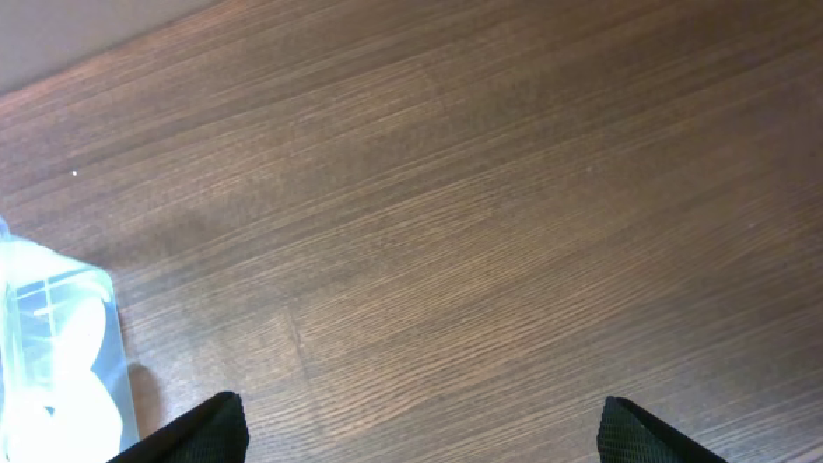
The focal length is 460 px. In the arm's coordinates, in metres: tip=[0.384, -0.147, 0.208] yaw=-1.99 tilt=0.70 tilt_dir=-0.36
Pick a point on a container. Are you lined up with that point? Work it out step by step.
Container: pixel (56, 413)
Going straight down, the gripper lands at: (437, 388)
Offset right in the image ≈ -0.262 m
Offset up in the image ≈ -0.019 m
Image right, in the arm's axes = (cos(yaw), sin(yaw)) = (cos(-1.99), sin(-1.99)) = (-0.407, -0.913)
Image up, in the arm's axes = (-sin(yaw), cos(yaw)) = (0.913, -0.407)
Move = offset right × image right + offset up × image up = -0.262 × (-0.407, -0.913) + (-0.019) × (0.913, -0.407) = (0.089, 0.247) m
Target = tip + move = (0.384, -0.147) + (0.089, 0.247) = (0.473, 0.100) m
Length of the move = √(0.089² + 0.247²) = 0.263 m
Lined up (within 0.02 m)? 0.263 ≥ 0.02, so no
